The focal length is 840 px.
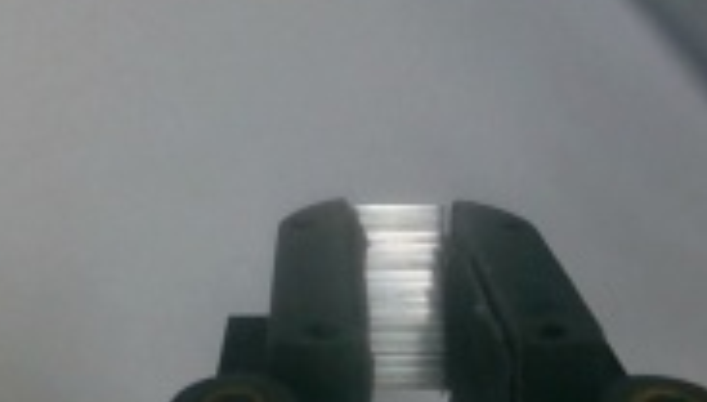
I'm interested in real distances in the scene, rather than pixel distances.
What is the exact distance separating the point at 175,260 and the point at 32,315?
0.028 meters

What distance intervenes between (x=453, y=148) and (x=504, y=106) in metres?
0.014

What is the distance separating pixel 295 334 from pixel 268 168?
0.300 feet

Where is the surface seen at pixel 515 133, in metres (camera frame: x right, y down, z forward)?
(0.032, -0.013, 0.166)

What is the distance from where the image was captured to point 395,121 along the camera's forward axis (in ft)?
0.551

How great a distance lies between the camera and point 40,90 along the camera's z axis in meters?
0.173

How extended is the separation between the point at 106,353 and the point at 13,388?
18 millimetres

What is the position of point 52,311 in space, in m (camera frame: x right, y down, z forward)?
(-0.057, 0.021, 0.155)

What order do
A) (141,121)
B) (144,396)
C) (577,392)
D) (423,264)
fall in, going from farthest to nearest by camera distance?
(141,121) → (144,396) → (423,264) → (577,392)

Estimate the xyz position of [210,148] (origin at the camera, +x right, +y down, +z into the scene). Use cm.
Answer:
(-2.9, -1.0, 16.7)

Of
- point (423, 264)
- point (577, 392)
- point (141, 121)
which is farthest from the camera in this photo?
point (141, 121)

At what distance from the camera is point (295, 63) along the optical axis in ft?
0.569

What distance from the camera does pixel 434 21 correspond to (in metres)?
0.176

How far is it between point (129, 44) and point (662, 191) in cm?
11.1

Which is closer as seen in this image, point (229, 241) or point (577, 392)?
point (577, 392)

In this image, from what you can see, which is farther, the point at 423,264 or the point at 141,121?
the point at 141,121

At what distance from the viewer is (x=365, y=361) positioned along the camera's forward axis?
0.075 m

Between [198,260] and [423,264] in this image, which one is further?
[198,260]

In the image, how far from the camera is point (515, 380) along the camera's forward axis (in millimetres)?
74

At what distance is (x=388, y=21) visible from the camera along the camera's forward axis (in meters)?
0.177

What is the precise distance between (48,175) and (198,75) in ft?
0.120

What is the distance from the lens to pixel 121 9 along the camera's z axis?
0.180m

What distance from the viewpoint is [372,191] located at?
0.162m
